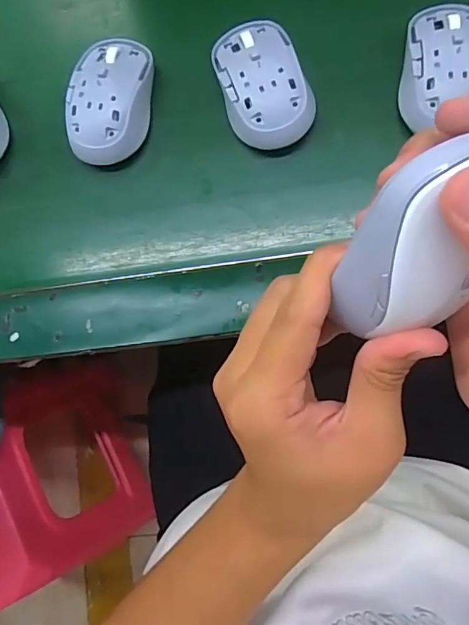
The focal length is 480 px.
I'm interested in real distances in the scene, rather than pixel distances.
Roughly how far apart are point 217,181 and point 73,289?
141mm

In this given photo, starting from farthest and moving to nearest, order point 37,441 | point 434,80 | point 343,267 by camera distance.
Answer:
point 37,441
point 434,80
point 343,267

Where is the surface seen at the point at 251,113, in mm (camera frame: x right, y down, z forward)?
(12, -143, 347)

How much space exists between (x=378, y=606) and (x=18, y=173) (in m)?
0.419

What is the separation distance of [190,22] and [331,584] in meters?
0.463

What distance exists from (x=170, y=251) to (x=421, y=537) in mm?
274

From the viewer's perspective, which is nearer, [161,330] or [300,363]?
[300,363]

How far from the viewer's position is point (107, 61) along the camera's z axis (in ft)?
1.196

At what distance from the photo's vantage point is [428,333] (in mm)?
179

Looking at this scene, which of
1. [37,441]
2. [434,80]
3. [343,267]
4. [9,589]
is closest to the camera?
[343,267]

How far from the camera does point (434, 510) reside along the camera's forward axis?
1.296 ft

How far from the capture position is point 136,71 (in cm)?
36.5

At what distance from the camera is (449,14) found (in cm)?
33.9

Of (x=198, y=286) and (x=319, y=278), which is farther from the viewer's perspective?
(x=198, y=286)

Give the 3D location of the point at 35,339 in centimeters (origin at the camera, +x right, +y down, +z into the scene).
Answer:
(-15.8, 2.1, 38.2)

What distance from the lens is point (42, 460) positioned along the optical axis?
1.116m

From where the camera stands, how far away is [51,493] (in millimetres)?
1133

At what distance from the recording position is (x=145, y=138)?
15.15 inches

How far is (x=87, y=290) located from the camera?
37.8 cm

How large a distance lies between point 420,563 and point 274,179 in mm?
288

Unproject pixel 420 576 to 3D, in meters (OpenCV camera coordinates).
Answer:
(0.122, 0.173, 0.317)

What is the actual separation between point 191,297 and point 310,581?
0.705ft
